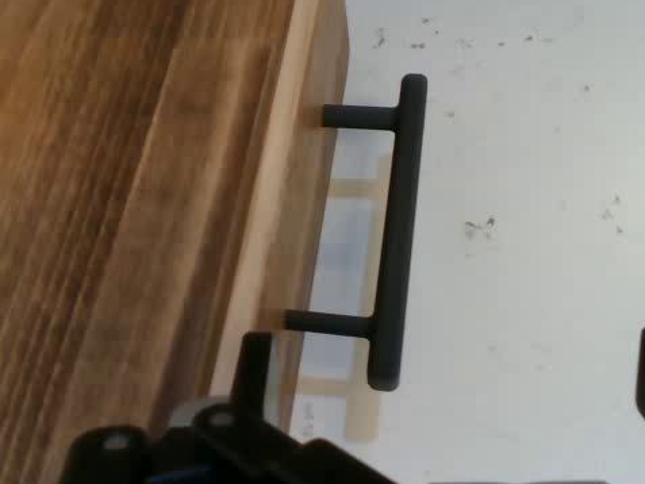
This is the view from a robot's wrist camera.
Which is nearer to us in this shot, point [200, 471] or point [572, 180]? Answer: point [200, 471]
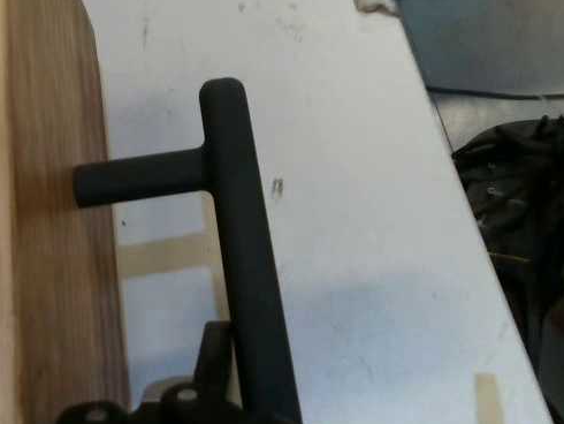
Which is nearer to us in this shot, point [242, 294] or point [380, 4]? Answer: point [242, 294]
